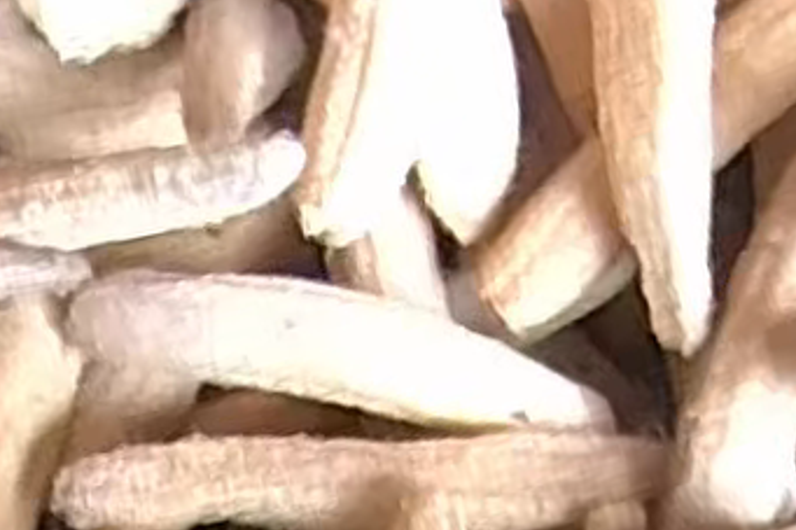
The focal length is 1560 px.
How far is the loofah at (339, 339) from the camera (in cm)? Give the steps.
Edges: (71, 298), (607, 406)
True size ≈ 32.1 cm
Size in the image = √((607 − 71)² + (406 − 298)²) = 547 px
Depth = focal length × true size ÷ size in the image = 1560 × 32.1 ÷ 547 = 91.5 cm
